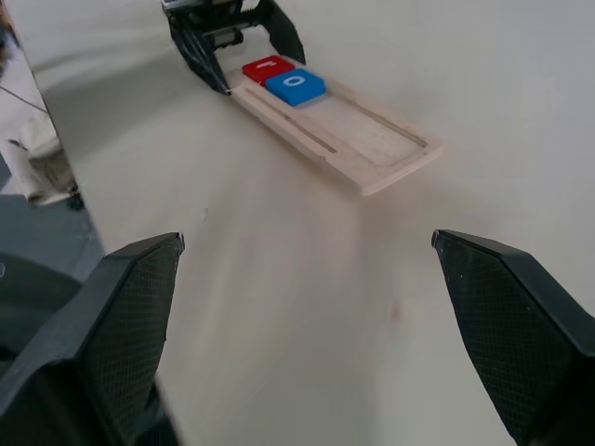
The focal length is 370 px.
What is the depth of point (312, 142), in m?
0.228
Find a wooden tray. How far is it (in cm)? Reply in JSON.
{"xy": [339, 129], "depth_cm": 23.8}
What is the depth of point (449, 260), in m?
0.097
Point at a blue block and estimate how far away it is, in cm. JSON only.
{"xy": [296, 85], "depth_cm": 27.1}
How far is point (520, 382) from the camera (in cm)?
6.7
